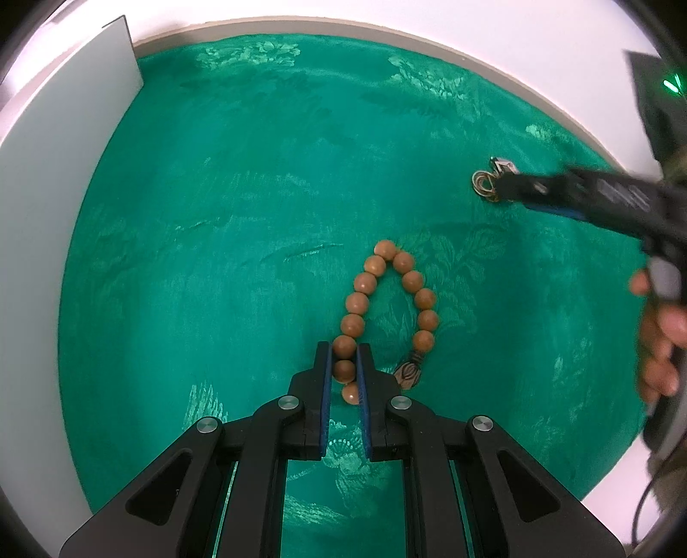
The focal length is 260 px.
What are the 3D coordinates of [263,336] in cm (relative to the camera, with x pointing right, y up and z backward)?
(-3.7, -2.5, -12.3)

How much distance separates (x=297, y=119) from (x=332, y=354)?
0.16m

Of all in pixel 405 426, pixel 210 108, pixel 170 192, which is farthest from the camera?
pixel 210 108

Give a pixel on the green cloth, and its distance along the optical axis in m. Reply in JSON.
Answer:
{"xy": [241, 215], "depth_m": 0.137}

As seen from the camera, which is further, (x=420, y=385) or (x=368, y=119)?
(x=368, y=119)

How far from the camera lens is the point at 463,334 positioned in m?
0.14

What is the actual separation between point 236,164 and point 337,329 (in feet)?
0.38

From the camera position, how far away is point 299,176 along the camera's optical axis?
0.490 feet

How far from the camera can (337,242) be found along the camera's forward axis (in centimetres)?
14.2

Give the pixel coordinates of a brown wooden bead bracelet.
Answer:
[389, 303]

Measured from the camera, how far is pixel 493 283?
0.15 m

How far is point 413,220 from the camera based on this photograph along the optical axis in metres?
0.15

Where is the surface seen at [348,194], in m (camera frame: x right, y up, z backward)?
(0.005, 0.054, -0.152)

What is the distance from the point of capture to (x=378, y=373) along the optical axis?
0.09 metres

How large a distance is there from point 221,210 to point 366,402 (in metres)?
0.12

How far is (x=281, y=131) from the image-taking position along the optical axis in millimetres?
157

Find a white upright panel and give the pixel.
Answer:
(56, 206)

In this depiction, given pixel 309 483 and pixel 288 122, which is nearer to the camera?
pixel 309 483

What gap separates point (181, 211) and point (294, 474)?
6.15 inches

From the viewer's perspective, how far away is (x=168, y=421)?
10.1 centimetres
